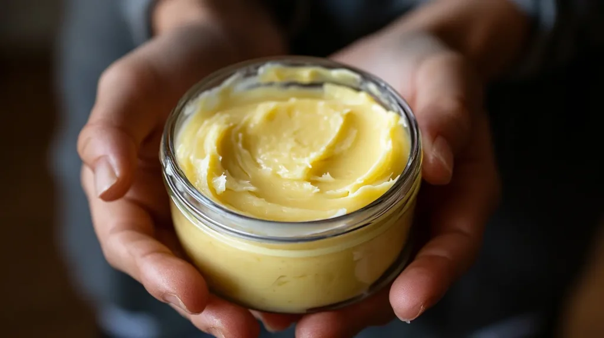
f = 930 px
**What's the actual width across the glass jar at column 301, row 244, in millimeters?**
About 88 mm.

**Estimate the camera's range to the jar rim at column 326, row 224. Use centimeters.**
About 30.1 cm.

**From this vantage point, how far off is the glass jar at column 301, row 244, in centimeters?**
About 30.5 cm.

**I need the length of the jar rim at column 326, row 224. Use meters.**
About 0.092 m.

